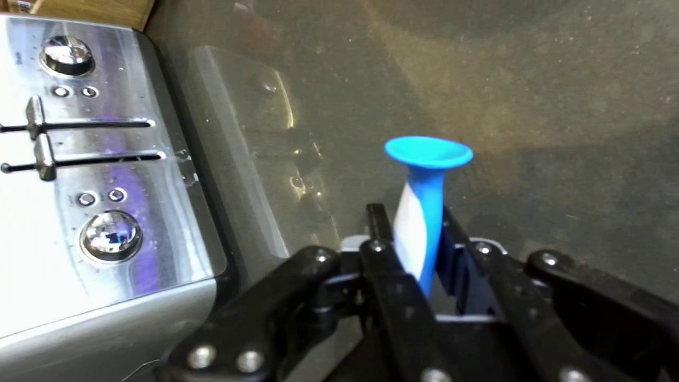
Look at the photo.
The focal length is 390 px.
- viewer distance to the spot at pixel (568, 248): 0.165 meters.
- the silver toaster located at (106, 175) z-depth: 0.295 meters.
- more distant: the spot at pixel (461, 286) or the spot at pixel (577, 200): The spot at pixel (577, 200).
